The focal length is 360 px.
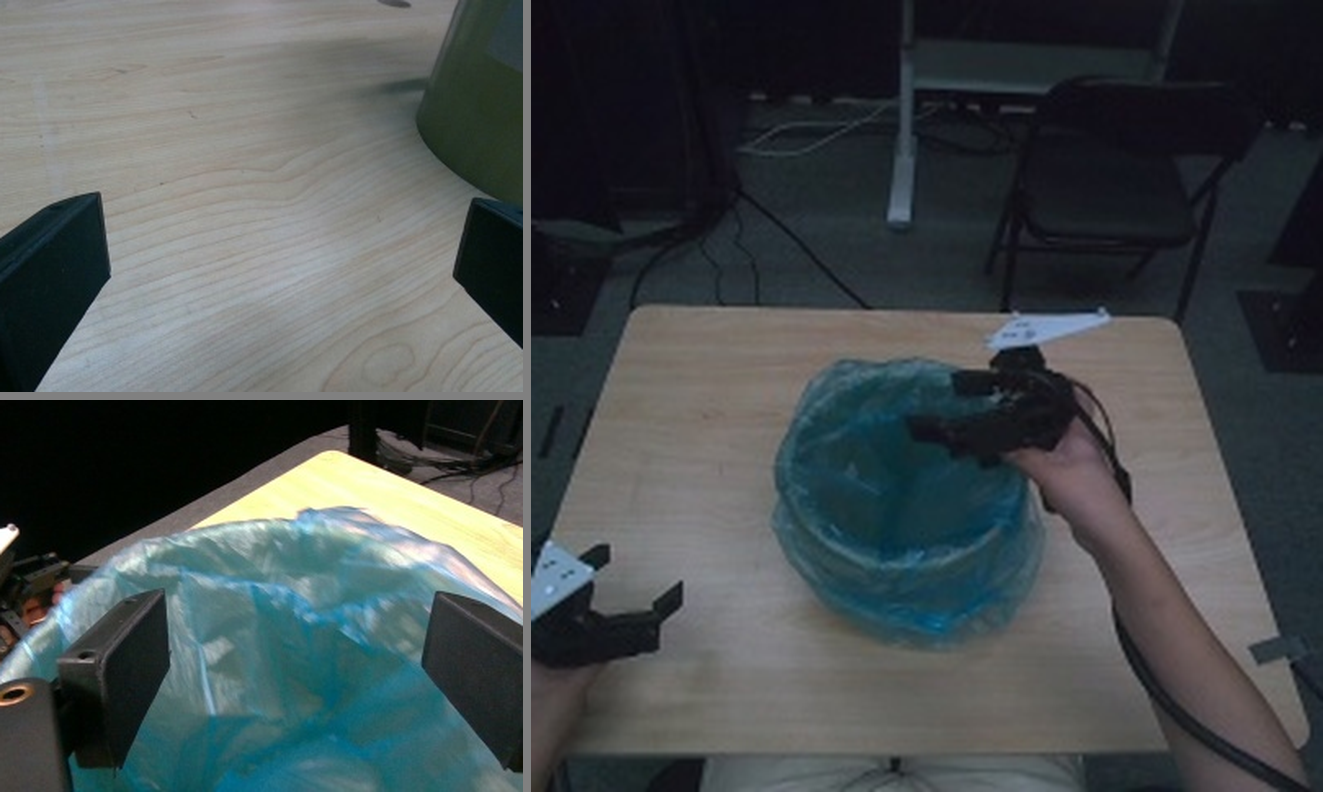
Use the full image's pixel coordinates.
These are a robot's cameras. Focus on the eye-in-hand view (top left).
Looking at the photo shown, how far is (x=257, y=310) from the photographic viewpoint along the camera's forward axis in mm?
152

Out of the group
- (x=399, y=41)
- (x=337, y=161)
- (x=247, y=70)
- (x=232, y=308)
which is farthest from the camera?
(x=399, y=41)

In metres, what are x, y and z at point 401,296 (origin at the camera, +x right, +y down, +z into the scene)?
(0.064, 0.046, 0.165)

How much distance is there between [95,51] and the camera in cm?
31.1

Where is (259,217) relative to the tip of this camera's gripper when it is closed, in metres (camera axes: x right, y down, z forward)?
(-0.007, 0.004, 0.076)

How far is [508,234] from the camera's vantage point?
0.08 metres

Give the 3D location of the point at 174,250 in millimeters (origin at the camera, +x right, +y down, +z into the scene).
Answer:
(-42, 26, 169)

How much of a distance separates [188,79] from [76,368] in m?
0.23

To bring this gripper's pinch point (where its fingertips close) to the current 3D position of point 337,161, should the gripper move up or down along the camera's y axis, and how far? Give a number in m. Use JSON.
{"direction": "up", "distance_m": 0.030}

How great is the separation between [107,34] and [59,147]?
18.0cm

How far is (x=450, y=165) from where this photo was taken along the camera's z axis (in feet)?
0.78

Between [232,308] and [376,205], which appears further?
[376,205]

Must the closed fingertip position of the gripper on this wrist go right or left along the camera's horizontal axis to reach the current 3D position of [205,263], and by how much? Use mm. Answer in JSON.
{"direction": "left", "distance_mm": 32}

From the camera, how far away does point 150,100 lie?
262 mm

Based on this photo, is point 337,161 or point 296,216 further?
point 337,161

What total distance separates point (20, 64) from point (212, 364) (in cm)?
29.0

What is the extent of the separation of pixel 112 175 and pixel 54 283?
145mm

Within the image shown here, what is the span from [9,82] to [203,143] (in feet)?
0.54

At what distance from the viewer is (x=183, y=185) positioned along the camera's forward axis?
20.1cm

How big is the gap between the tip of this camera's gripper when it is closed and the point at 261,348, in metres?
0.06

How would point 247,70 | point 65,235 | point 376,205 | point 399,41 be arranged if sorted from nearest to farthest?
1. point 65,235
2. point 376,205
3. point 247,70
4. point 399,41

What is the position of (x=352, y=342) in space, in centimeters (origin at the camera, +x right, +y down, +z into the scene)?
(3.7, 6.0, 14.7)

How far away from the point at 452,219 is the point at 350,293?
0.09 metres

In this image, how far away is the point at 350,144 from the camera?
0.25 metres

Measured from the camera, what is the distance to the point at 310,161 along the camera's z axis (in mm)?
230

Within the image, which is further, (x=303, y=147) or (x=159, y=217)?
(x=303, y=147)

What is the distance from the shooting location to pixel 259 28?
15.36 inches
